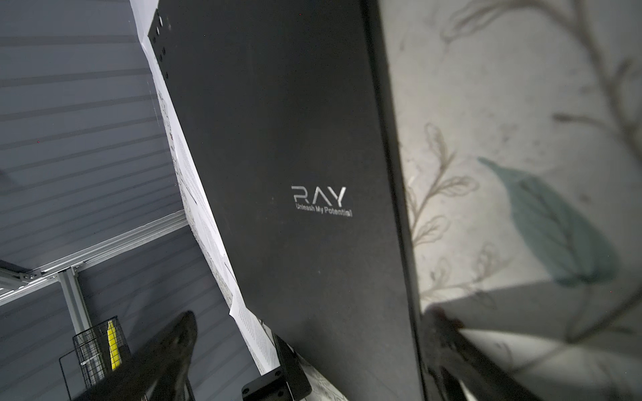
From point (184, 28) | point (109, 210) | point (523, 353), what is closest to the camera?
point (523, 353)

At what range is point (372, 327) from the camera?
0.405ft

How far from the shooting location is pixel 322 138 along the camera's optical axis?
0.097m

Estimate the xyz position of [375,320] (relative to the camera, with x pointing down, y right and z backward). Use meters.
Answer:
(0.062, 0.034, -0.119)

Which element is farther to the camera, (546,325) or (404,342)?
(404,342)

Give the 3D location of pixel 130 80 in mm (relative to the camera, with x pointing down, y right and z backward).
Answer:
(-199, -332, -417)

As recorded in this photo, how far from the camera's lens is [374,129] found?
0.260 ft

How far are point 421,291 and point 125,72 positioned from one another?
544mm

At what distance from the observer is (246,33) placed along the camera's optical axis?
109 millimetres

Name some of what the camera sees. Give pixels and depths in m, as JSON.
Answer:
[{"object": "folder", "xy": [295, 156], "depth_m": 0.116}, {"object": "bench", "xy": [521, 104], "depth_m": 0.050}]

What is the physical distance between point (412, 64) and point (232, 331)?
37.07 inches

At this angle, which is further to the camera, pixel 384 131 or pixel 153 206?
pixel 153 206

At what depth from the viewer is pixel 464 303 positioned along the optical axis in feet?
0.256

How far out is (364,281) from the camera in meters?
0.113

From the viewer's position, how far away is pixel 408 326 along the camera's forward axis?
0.101 m

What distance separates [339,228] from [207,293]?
0.883 metres

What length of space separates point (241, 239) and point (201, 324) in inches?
28.94

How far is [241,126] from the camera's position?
0.480ft
